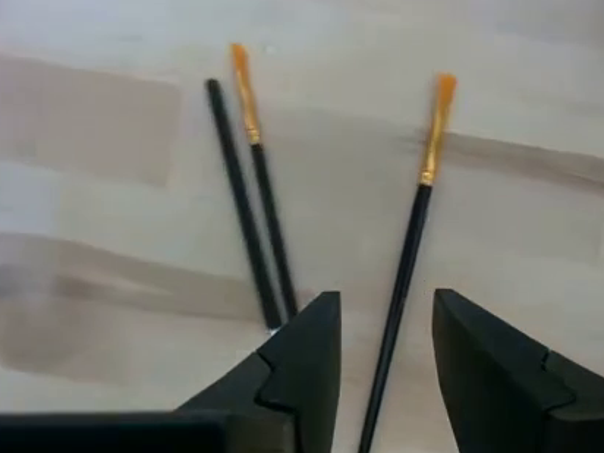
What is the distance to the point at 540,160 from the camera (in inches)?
7.35

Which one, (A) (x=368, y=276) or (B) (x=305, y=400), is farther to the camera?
(A) (x=368, y=276)

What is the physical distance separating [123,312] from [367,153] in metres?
0.124

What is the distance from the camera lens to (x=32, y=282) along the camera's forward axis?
8.56 inches

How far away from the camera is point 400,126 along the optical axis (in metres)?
0.195

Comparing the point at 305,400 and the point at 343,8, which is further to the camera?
the point at 343,8

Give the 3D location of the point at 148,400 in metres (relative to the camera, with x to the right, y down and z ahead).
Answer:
(-0.065, 0.075, 0.211)

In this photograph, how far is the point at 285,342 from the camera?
79 mm

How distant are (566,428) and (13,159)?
23.2 cm

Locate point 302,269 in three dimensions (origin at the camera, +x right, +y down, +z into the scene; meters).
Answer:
(0.001, 0.018, 0.201)

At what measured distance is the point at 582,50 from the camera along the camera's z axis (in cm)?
18.4

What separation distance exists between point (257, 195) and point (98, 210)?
0.225 ft

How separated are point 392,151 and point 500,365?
0.449 feet

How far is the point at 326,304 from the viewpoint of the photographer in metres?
0.098

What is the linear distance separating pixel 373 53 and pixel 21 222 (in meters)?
0.166

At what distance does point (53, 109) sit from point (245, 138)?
0.275 feet

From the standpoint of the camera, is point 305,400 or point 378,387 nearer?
point 305,400

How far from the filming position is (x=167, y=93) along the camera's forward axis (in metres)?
0.208

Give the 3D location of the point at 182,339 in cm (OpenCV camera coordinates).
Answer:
(-5.0, 4.8, 20.8)

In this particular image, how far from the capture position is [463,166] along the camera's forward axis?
7.52 inches

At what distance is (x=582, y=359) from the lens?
0.606ft
